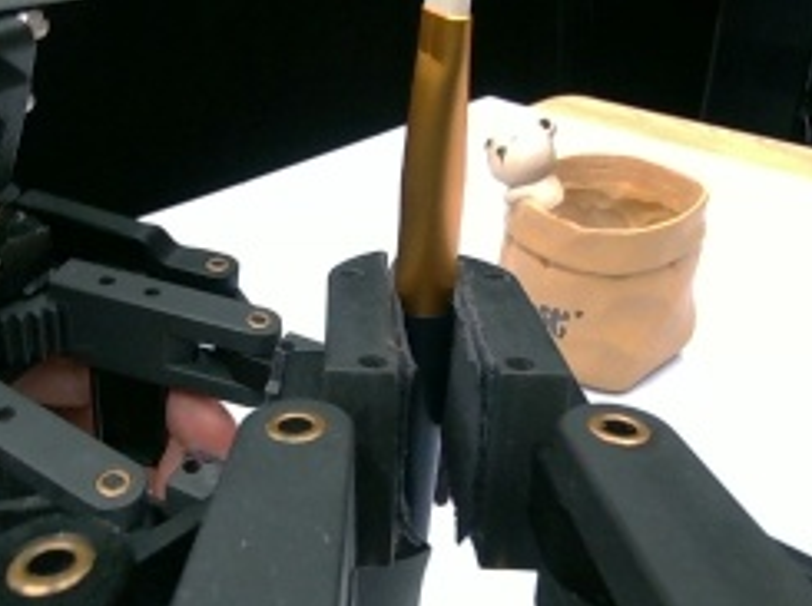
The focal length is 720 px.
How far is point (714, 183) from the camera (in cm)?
44.6
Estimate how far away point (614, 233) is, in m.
0.257
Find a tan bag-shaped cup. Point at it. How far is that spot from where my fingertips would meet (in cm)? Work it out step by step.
Where the fingertips would meet: pixel (410, 329), depth: about 11.2 cm
Tan bag-shaped cup: pixel (601, 256), depth: about 26.3 cm
Forward = object depth - fingertip depth = 26.3 - 11.2 = 15.1 cm
Right of the fingertips: about 8.2 cm
Down from the fingertips: about -1.8 cm
Distance = sqrt(forward^2 + right^2 + down^2) = sqrt(15.1^2 + 8.2^2 + (-1.8)^2) = 17.3 cm
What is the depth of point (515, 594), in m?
0.223
